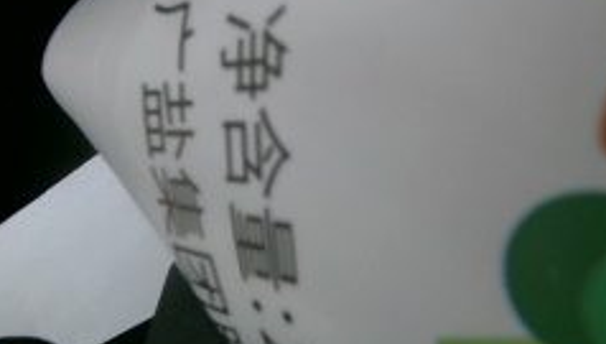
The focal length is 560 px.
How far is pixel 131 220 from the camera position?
33.2 cm

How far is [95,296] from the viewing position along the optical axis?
297 mm

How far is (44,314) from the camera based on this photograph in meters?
0.31

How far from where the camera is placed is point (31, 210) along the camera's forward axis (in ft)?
1.33

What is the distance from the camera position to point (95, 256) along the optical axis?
12.75 inches

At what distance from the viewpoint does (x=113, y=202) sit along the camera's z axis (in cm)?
35.7

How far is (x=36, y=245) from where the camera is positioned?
0.36 metres

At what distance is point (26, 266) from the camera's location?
0.35 meters

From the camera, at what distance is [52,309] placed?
30.8 centimetres
